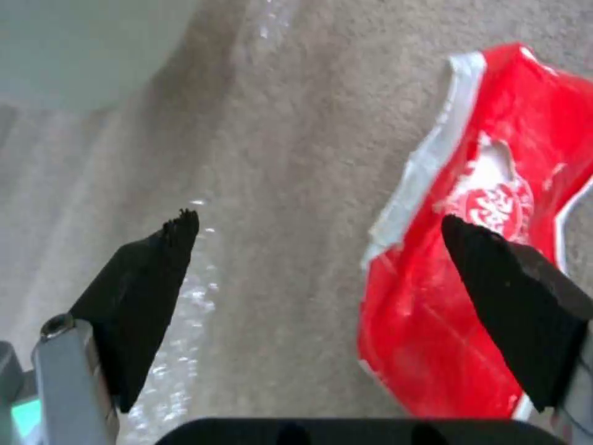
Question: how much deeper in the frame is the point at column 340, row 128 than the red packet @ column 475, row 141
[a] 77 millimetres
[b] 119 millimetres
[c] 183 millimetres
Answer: a

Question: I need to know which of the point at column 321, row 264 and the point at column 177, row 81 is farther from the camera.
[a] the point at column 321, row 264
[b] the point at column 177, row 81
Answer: b

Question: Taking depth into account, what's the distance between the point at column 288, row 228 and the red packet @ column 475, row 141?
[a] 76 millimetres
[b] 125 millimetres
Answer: b

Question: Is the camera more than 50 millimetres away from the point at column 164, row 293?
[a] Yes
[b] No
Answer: a

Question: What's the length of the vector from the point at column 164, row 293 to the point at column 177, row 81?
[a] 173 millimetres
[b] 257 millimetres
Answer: b

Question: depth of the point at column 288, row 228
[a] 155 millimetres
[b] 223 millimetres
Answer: b

